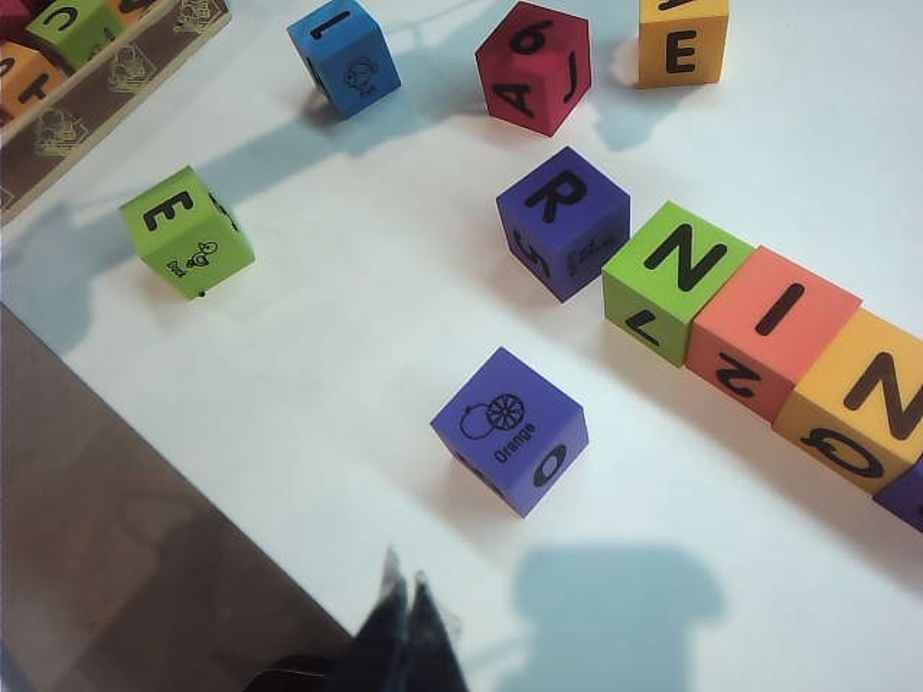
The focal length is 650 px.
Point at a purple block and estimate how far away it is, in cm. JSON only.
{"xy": [511, 426], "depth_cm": 30.1}
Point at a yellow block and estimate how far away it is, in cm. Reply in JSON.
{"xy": [854, 411], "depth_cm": 27.3}
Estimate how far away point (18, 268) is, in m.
0.490
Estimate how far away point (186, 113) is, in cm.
52.6
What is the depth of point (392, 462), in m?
0.361
